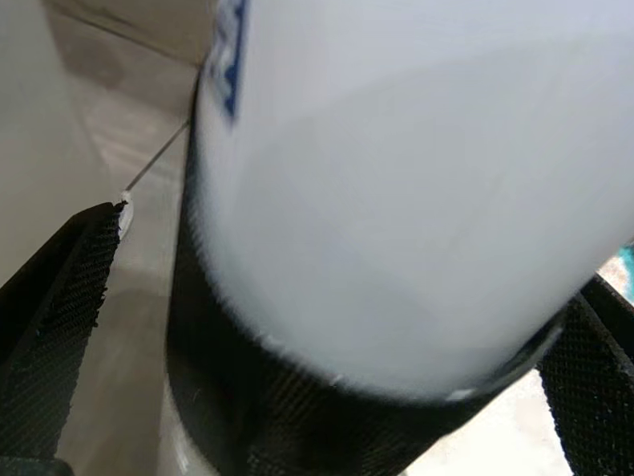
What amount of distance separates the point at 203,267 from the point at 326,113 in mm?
34

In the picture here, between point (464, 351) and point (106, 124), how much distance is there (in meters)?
0.35

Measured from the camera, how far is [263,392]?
0.08m

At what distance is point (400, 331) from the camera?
7.0 cm

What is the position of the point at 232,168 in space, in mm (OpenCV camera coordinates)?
(-11, -9, 65)

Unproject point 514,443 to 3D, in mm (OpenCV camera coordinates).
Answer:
(104, 109, 281)

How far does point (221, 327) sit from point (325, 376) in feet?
0.06

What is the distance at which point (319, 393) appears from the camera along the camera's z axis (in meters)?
0.08

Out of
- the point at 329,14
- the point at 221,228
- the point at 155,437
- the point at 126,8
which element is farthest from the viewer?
the point at 126,8

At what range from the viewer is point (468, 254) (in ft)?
0.20

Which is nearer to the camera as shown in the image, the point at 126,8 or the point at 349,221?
the point at 349,221

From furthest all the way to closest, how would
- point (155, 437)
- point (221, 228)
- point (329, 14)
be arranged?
point (155, 437), point (221, 228), point (329, 14)

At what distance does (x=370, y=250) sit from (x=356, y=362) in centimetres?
1.9

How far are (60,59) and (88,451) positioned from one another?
29.6 cm

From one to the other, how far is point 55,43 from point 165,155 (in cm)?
13.7

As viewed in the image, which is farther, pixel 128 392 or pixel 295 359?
pixel 128 392

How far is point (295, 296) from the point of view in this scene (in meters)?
0.07

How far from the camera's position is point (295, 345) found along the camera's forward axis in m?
0.07

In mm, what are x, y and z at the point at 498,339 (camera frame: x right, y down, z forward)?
(25, 14, 75)

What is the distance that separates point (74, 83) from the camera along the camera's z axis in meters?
0.37

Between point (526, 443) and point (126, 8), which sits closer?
point (526, 443)

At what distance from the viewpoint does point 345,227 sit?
6.1 cm

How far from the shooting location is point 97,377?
9.79 inches
